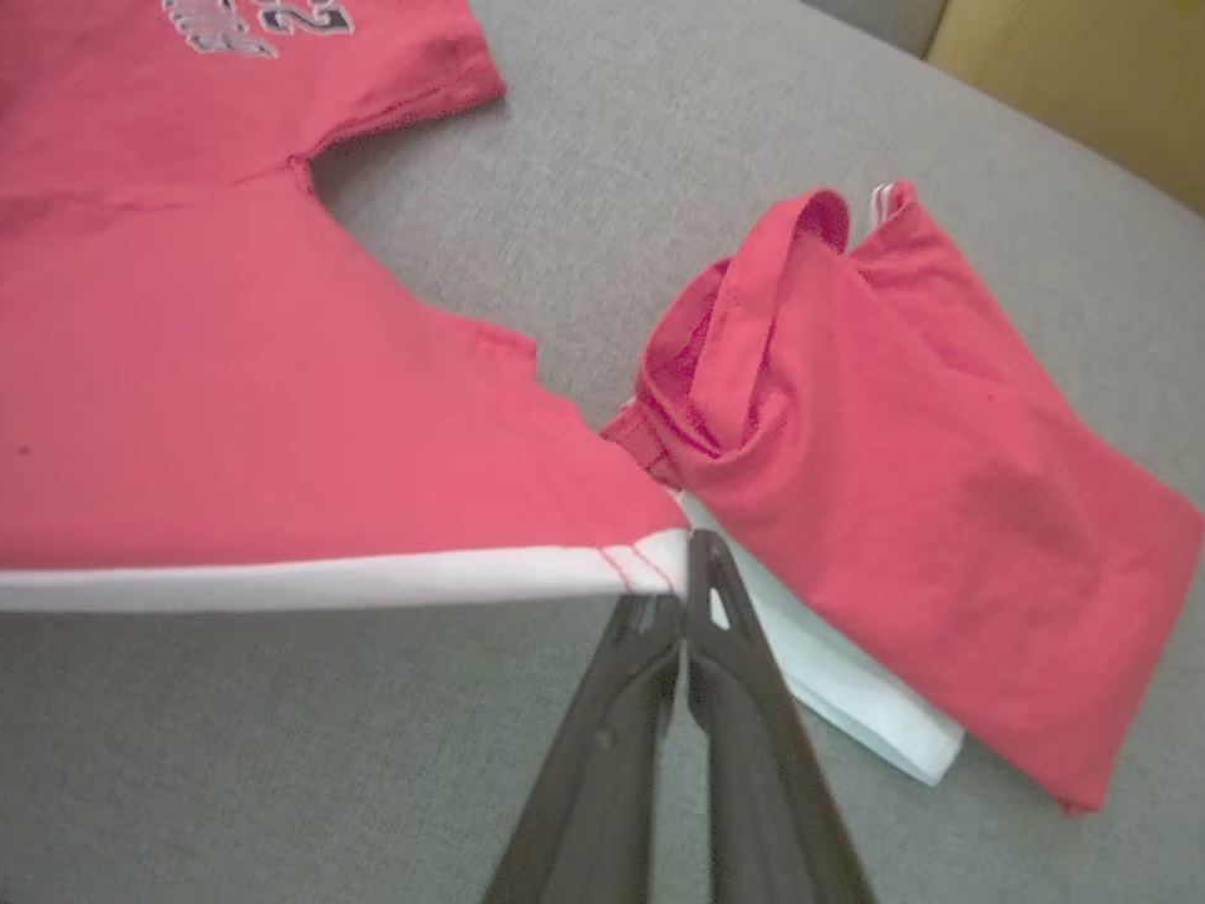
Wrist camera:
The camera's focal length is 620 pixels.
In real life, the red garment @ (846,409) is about 8.2 inches long.
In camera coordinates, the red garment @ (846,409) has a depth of 7.6 inches.
